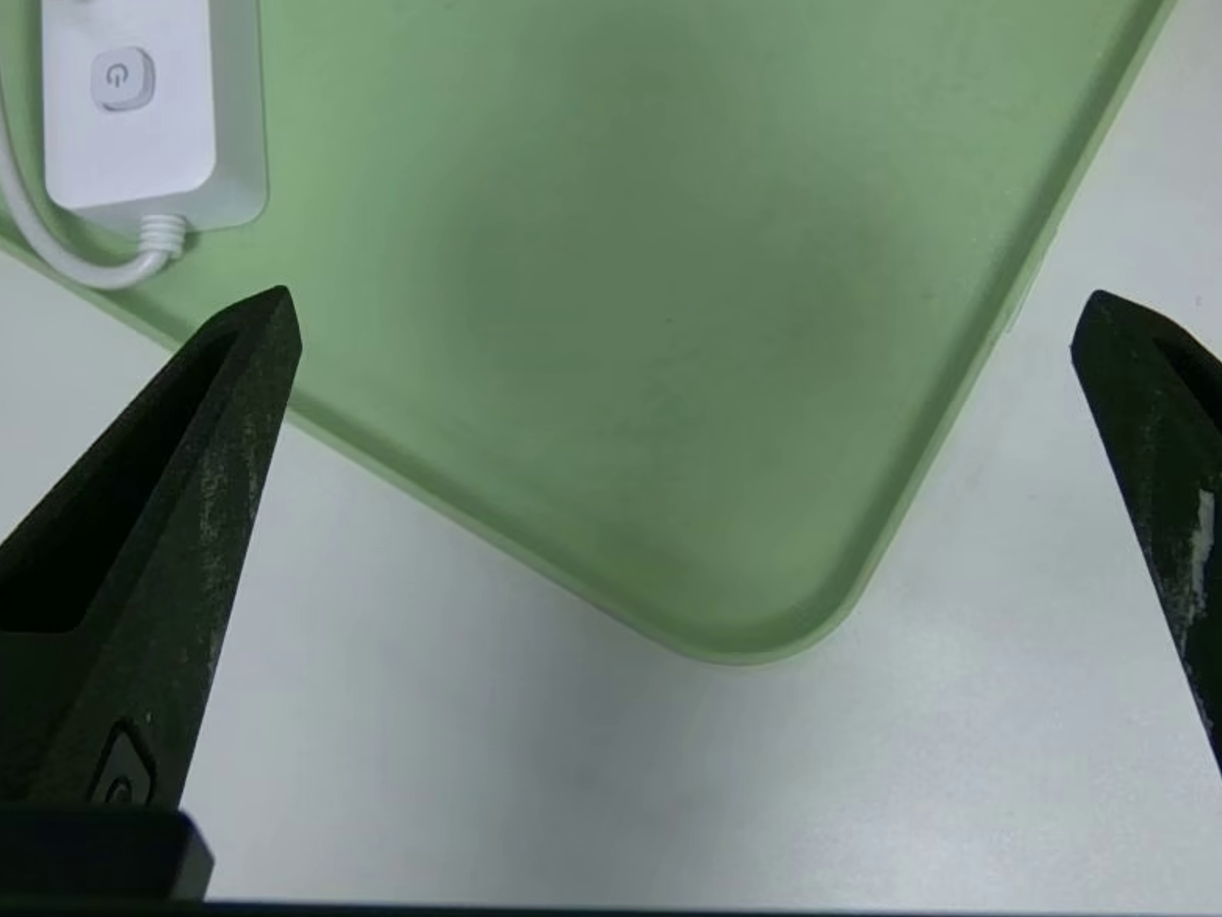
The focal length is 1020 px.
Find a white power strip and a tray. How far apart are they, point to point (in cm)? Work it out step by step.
White power strip: pixel (152, 39), depth: about 26.5 cm
Tray: pixel (702, 52), depth: about 27.7 cm
Difference across the image: about 14.5 cm
Depth difference = 27.7 - 26.5 = 1.2 cm
Distance = sqrt(difference across the image^2 + depth difference^2) = sqrt(14.5^2 + 1.2^2) = 14.5 cm
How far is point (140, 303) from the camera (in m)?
0.290
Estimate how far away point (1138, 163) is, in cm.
26.1
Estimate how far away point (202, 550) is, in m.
0.091
